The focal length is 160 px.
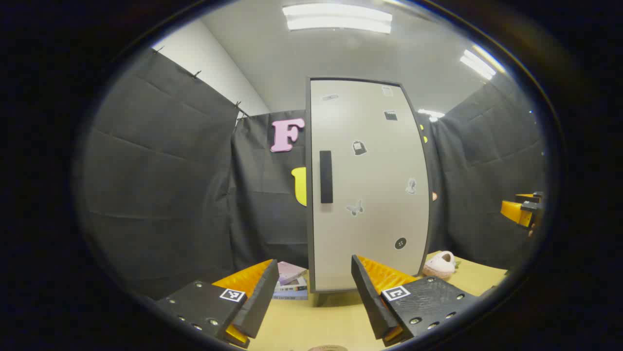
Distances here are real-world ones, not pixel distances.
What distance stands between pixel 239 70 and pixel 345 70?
179.8 centimetres

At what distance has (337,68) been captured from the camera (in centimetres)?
193.5

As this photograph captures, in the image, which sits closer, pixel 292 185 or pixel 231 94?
pixel 292 185

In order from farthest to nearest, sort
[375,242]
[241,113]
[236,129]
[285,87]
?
[285,87], [241,113], [236,129], [375,242]

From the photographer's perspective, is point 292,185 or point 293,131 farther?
point 293,131

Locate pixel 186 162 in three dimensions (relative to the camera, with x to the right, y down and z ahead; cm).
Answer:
(-77.8, -10.8, 74.5)

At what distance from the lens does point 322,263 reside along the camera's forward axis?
15.40 inches

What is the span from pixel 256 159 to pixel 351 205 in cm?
102.9

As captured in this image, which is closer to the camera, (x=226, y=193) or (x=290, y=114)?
(x=226, y=193)

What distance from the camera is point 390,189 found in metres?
0.42

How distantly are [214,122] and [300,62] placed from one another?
1888 millimetres

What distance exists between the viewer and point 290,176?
1181mm

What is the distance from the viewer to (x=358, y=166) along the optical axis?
0.43m

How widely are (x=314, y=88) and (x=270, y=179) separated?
2.778ft

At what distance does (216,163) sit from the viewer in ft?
3.42

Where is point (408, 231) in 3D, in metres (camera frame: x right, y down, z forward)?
(0.303, 0.191, 0.385)

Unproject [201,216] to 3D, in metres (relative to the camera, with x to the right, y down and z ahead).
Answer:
(-0.708, 0.286, 0.802)

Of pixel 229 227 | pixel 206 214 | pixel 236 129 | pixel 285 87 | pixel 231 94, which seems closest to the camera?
pixel 206 214

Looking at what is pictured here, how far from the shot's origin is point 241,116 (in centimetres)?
151.9

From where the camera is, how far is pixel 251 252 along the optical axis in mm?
974

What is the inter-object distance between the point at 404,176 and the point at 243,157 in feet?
3.84

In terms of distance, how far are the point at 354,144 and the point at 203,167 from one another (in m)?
0.99

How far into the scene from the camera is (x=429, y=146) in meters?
1.04
